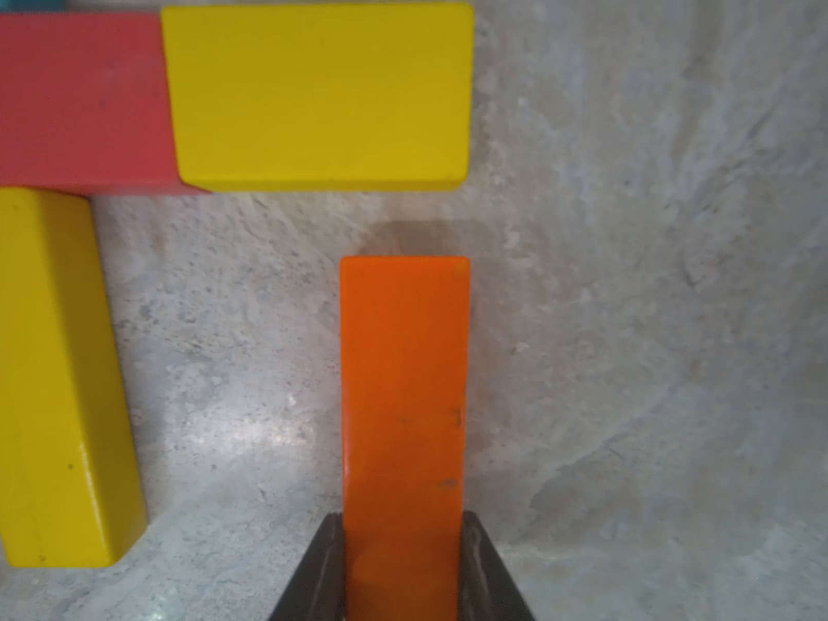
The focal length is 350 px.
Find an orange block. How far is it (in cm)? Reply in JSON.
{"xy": [405, 387], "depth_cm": 7.8}
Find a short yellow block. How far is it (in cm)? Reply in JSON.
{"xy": [318, 97], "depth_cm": 7.2}
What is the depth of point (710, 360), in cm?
9.7
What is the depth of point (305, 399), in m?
0.099
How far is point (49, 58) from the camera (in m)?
0.071
